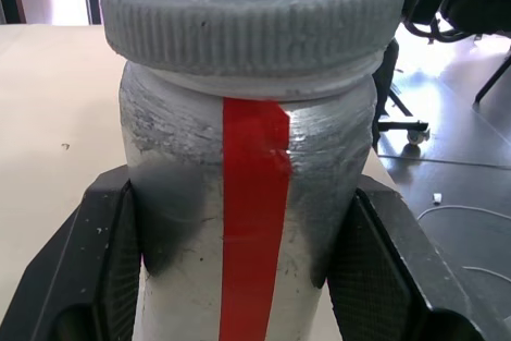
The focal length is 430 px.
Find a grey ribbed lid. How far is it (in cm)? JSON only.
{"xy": [206, 11], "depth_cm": 5.5}
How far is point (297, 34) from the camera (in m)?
0.055
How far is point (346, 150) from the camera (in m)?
0.066
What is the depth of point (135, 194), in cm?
7.9
